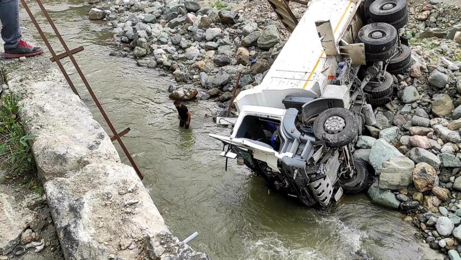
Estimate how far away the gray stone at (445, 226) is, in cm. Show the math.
Endpoints: (444, 216), (444, 236)
Real span ≈ 30.6 cm
Span in pixels = 236 − 216 = 20 px
Focal length ≈ 380 px
Distance from the camera = focal length × real span / span in pixels = 380 × 30.6 / 20 = 581.4 cm
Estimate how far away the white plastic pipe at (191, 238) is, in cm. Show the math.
Endpoints: (183, 242), (198, 232)
Real span ≈ 15.8 cm
Span in pixels = √((198 − 183)² + (242 − 232)²) = 18 px
Distance from the camera = focal length × real span / span in pixels = 380 × 15.8 / 18 = 333.6 cm
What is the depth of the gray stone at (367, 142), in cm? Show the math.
Endpoints: (356, 142), (375, 142)
Real span ≈ 34.6 cm
Span in pixels = 375 − 356 = 19 px
Distance from the camera = focal length × real span / span in pixels = 380 × 34.6 / 19 = 692.0 cm
